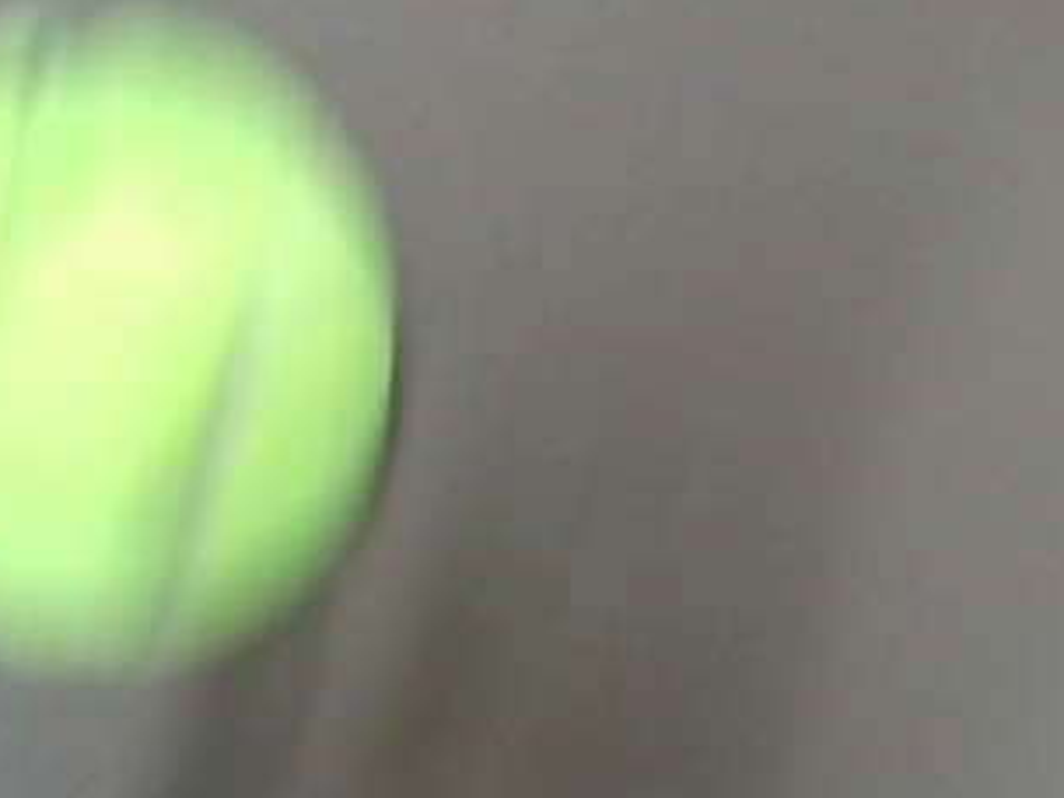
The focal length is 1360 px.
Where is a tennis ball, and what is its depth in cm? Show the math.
Pixel: (103, 313)
Endpoints: (99, 12), (99, 673)
Size in pixels = 673 - 12 = 661 px
Real size ~ 9.0 cm
Depth = focal length * real size / size in pixels = 1360 * 9.0 / 661 = 18.5 cm
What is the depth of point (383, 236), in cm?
18.9
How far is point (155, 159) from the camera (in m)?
0.17
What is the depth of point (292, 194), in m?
0.18
